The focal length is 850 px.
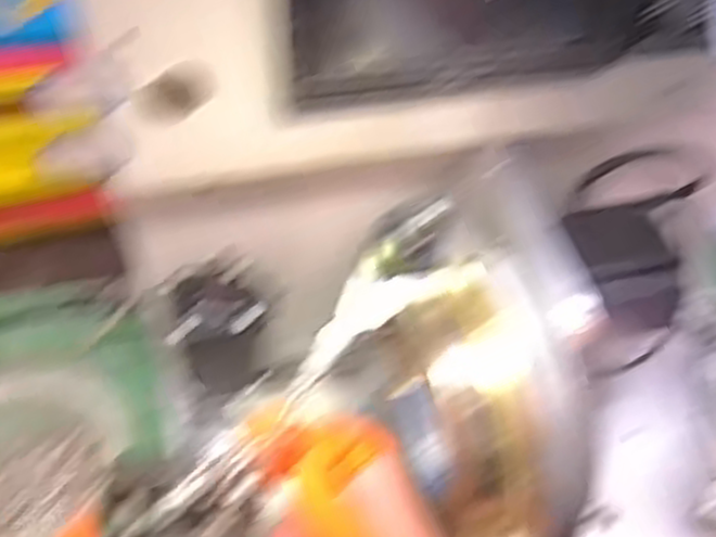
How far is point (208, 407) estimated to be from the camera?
1.445ft

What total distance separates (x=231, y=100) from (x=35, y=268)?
29.9 centimetres

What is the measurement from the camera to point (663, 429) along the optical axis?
465 mm

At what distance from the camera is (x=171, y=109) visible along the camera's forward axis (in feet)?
1.049

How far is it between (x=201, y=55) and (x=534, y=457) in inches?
10.31

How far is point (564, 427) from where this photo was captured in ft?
1.452

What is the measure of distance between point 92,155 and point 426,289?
0.167m

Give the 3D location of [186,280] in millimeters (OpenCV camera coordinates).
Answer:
(-84, 5, 420)

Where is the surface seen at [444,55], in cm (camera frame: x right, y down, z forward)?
(3.4, -8.3, 32.6)

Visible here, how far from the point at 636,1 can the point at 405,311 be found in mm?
175

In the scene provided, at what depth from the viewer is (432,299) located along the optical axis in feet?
1.350

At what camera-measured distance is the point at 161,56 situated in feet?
0.990

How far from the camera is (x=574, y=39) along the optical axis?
0.331 m

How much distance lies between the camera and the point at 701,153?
437 millimetres

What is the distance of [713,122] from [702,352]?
149 millimetres

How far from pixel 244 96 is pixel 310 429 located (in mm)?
133

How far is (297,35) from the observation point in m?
0.306

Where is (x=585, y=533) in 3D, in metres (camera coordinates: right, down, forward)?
(0.116, 0.134, 0.433)
